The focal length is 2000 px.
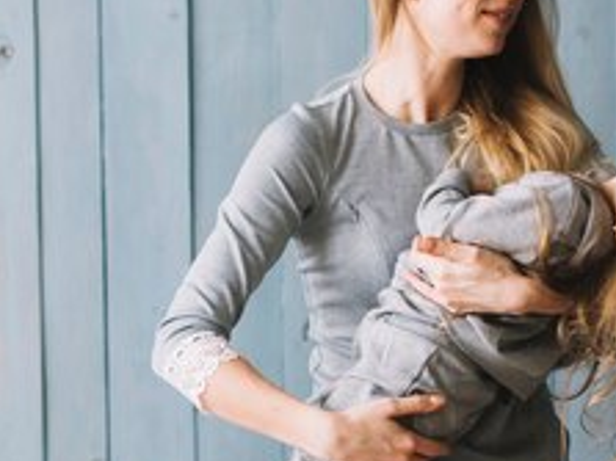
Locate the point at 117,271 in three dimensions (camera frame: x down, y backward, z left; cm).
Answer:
(6, -304, 29)

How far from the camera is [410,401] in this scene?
7.72ft

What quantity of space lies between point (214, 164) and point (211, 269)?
542 millimetres

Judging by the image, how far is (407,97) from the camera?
8.53ft

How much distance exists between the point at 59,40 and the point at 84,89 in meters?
0.08

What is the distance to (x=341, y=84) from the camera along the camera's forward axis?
2689 mm

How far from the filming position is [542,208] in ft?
7.67

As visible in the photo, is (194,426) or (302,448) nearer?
(302,448)

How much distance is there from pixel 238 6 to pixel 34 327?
1.89ft

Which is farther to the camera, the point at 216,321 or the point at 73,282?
the point at 73,282

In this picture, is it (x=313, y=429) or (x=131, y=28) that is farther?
(x=131, y=28)

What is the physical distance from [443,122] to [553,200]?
0.29 meters

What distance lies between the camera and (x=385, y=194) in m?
2.56

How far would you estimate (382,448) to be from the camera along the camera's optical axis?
2348 millimetres

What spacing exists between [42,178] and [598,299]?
1006 mm

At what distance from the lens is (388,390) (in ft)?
7.87

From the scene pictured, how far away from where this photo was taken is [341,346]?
258 cm

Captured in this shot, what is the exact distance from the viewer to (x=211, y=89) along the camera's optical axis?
3.02m

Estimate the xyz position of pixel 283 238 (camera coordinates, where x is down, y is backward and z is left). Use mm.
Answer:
(11, -2557, 32)

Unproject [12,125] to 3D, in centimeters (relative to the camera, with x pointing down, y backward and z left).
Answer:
(-16, -303, 45)

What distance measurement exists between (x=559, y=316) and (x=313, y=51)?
77 centimetres
